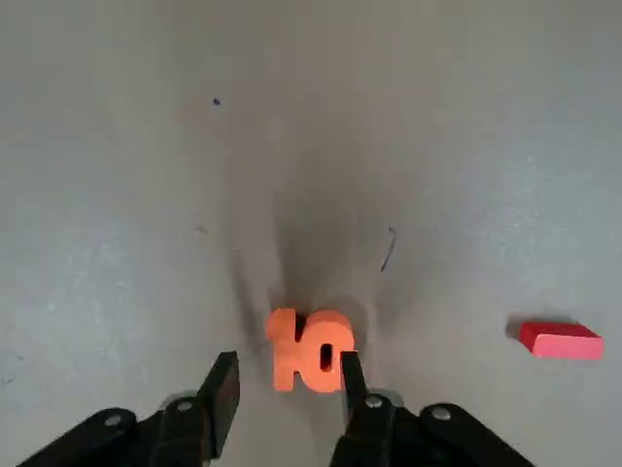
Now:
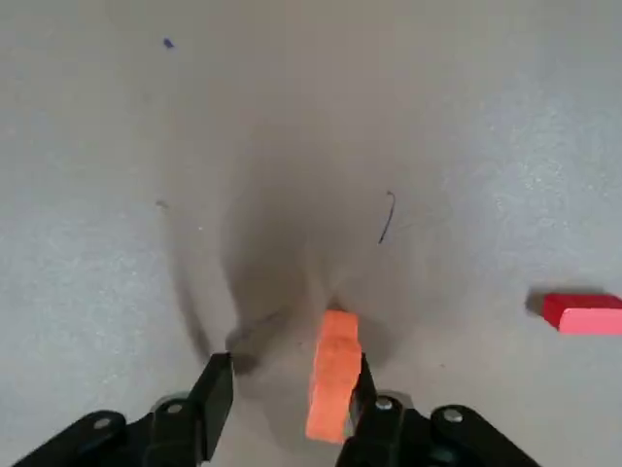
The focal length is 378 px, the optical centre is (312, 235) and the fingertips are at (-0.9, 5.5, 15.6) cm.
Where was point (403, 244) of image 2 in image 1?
[402, 273]
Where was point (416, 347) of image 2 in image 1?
[411, 361]
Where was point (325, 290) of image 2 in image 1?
[337, 307]
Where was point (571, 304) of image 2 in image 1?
[544, 330]
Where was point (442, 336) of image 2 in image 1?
[433, 352]
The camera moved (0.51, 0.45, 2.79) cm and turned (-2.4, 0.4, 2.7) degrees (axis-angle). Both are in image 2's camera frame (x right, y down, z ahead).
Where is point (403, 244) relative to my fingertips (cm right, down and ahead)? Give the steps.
Match in image 1: (402, 273)
Lens distortion: small
Corrected for the turn = (402, 273) rotated by (2.4, -0.4, -2.7) degrees = (400, 253)
Shift in y = 253 - 244 = 9 px, too small to triangulate
Depth ≈ 14.8 cm
Right of the camera = (x - centre x) * depth / focal length = (403 - 312) * 14.8 / 378 = 3.6 cm
Down from the camera = (y - centre y) * depth / focal length = (244 - 235) * 14.8 / 378 = 0.4 cm
Offset = (right, down, depth) - fingertips = (3.6, 0.4, 14.8) - (-0.9, 5.5, 15.6) = (4.5, -5.1, -0.8) cm
Is that point where the fingertips would close? no
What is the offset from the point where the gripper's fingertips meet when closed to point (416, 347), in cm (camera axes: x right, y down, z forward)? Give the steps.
Match in image 1: (411, 361)
Lens distortion: small
Corrected for the turn = (411, 361) rotated by (2.4, -0.4, -2.7) degrees = (412, 339)
Shift in y = 339 - 347 = -8 px, too small to triangulate
Depth ≈ 16.2 cm
Right of the camera = (x - centre x) * depth / focal length = (416 - 312) * 16.2 / 378 = 4.5 cm
Down from the camera = (y - centre y) * depth / focal length = (347 - 235) * 16.2 / 378 = 4.8 cm
Offset = (right, down, depth) - fingertips = (4.5, 4.8, 16.2) - (-0.9, 5.5, 15.6) = (5.4, -0.7, 0.6) cm
Is that point where the fingertips would close? no
